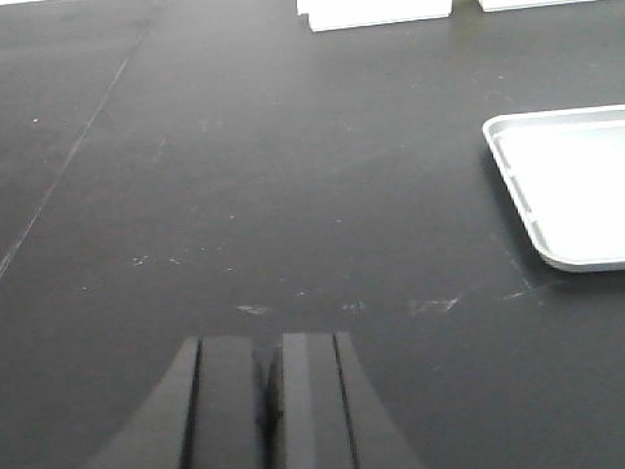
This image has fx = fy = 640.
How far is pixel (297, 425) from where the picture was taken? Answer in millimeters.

89

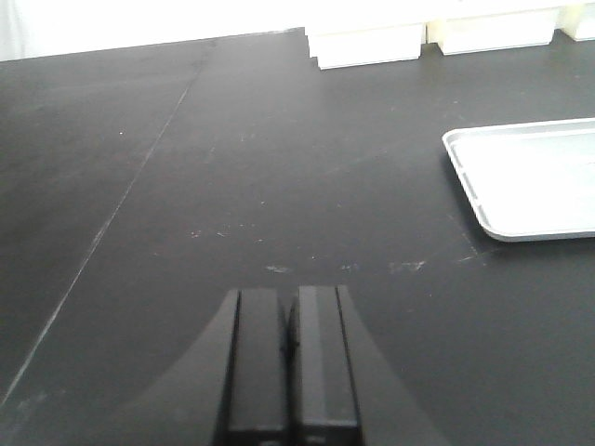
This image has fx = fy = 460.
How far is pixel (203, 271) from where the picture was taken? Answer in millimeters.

323

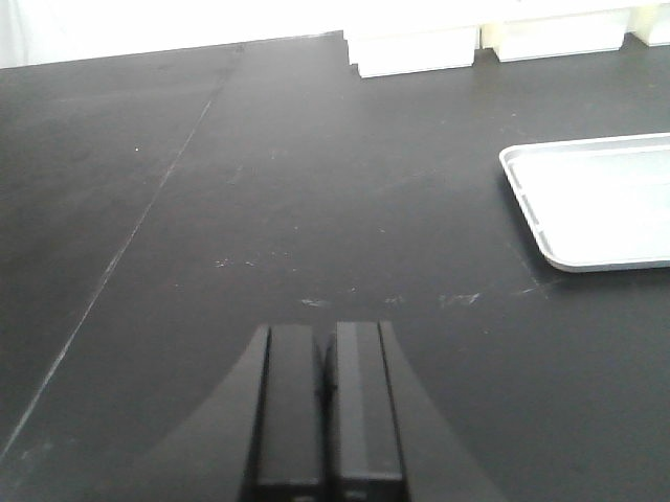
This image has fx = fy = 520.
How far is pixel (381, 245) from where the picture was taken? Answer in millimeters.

351

